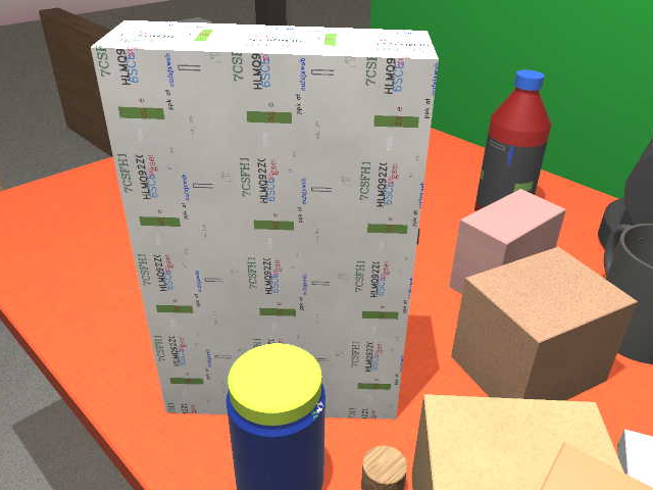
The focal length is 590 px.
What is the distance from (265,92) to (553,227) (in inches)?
14.74

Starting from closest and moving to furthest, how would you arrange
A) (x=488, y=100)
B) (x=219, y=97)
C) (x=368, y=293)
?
(x=219, y=97) < (x=368, y=293) < (x=488, y=100)

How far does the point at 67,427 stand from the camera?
4.491 feet

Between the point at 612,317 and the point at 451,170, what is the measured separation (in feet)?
1.377

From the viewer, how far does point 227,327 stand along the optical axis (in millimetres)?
424

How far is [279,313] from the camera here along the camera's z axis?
415mm

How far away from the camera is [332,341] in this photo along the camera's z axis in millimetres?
428

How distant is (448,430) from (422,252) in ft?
1.074

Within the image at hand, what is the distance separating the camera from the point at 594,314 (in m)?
0.444

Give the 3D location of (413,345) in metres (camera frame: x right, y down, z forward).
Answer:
(0.080, 0.092, 0.544)

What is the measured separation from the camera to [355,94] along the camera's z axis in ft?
1.065

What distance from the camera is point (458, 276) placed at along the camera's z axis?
0.599m

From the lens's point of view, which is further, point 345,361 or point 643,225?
point 643,225

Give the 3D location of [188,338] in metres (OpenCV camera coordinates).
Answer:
(-0.099, 0.067, 0.431)

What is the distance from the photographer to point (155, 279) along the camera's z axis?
15.81 inches

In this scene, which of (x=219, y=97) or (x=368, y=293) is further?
(x=368, y=293)

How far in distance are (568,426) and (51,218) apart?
61.0cm
